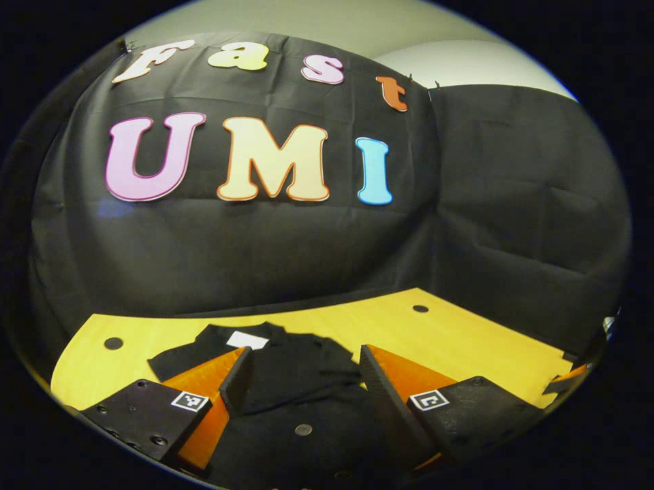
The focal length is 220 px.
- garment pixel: (302, 381)
